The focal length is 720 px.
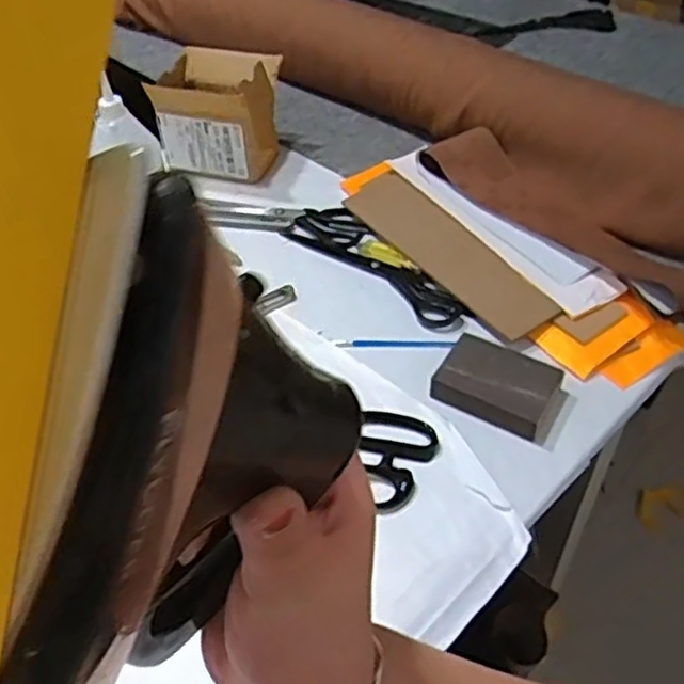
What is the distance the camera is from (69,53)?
0.127 m

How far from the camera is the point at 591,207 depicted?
79.0 cm

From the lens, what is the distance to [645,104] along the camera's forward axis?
2.500 ft

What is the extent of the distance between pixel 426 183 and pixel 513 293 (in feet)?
0.609

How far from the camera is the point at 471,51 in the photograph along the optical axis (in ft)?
2.846

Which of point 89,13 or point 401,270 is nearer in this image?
point 89,13

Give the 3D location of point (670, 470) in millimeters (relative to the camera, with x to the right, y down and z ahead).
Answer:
(669, 260, 1495)

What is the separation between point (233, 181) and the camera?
894mm

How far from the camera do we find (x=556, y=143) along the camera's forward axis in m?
0.805

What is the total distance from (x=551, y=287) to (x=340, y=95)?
0.460 metres

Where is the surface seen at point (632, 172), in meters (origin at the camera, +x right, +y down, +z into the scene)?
(0.299, -0.175, 0.752)

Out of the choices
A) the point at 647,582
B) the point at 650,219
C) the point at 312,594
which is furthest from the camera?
the point at 647,582

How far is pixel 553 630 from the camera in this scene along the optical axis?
4.288 feet

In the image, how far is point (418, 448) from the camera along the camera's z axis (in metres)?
0.603

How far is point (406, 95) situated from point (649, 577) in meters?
0.954

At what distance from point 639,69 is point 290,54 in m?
0.499

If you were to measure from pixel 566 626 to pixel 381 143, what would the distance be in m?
0.917

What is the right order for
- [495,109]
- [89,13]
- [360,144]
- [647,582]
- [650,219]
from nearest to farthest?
[89,13] → [650,219] → [495,109] → [360,144] → [647,582]

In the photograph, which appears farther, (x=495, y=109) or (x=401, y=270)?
(x=495, y=109)

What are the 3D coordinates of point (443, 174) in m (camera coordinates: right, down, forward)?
(0.115, -0.190, 0.823)

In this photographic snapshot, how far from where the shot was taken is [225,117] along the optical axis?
83.7 cm

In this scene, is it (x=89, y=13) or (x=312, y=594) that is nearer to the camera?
(x=89, y=13)

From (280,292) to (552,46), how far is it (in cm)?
68.0
